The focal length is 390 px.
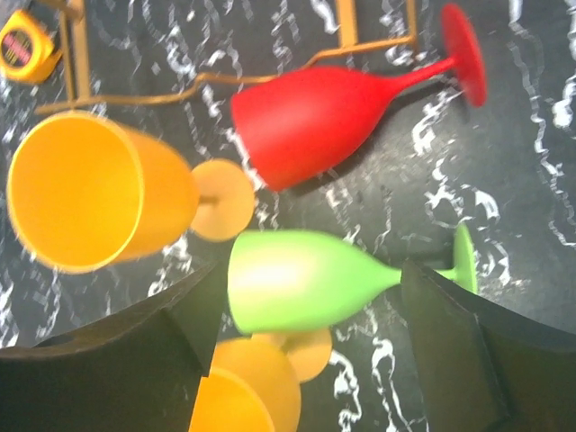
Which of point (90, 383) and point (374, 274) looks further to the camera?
point (374, 274)

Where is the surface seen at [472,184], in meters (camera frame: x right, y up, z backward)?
(0.151, 0.026, -0.306)

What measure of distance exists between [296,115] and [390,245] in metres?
0.136

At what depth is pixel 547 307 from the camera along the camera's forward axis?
29.2 cm

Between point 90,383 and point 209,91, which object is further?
point 209,91

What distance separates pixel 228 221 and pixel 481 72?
238mm

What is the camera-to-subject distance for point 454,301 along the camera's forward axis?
0.093 meters

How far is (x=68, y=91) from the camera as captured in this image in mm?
410

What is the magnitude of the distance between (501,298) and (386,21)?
24.9cm

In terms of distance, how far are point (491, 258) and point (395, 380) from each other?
0.131 meters

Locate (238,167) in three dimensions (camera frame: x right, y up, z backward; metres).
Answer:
(-0.044, 0.044, -0.361)

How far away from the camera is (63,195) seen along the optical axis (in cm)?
24.2

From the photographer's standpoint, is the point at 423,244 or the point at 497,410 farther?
the point at 423,244

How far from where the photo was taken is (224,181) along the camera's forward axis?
364 millimetres

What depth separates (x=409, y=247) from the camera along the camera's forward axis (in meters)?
0.322

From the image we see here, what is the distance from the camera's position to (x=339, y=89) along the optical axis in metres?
0.270

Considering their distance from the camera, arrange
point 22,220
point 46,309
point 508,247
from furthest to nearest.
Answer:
1. point 46,309
2. point 508,247
3. point 22,220

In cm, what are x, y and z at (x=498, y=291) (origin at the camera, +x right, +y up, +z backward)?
(17.1, -6.1, -30.2)

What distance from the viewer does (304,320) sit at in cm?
28.0

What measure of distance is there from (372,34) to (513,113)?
0.133 m

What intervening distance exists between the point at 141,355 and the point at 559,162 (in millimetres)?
324

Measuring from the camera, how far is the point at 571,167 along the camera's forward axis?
0.937ft

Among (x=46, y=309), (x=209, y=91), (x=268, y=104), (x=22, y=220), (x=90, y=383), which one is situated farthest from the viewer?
(x=46, y=309)
